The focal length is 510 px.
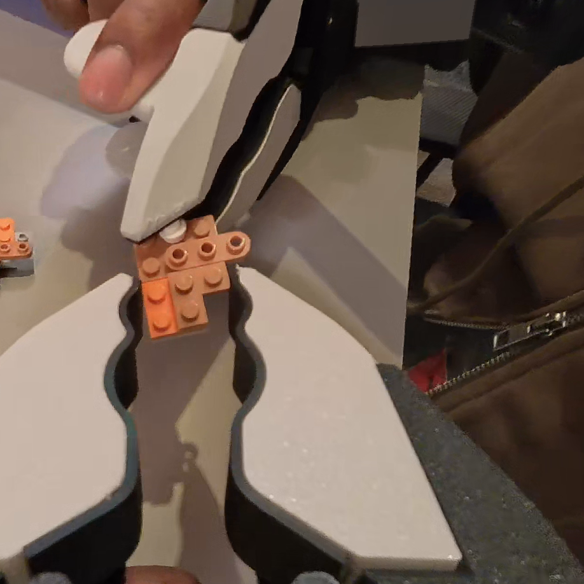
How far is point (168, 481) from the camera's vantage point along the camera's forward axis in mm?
203

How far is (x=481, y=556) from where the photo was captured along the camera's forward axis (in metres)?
0.068

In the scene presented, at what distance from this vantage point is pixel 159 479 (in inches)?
7.95

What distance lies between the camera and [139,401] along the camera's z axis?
21.5 cm

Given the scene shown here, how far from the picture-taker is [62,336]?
0.310 ft

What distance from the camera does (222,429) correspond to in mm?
223

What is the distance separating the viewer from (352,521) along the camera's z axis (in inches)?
2.72

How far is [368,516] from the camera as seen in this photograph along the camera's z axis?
2.76 inches

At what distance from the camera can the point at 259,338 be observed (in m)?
0.101
